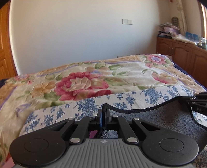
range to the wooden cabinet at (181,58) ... 957 millimetres.
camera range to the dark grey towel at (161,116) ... 194 millimetres.
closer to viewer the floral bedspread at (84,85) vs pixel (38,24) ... The floral bedspread at (84,85).
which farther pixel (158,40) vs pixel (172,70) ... Pixel (158,40).
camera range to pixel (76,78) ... 501 millimetres.
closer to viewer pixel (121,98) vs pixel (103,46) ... Pixel (121,98).
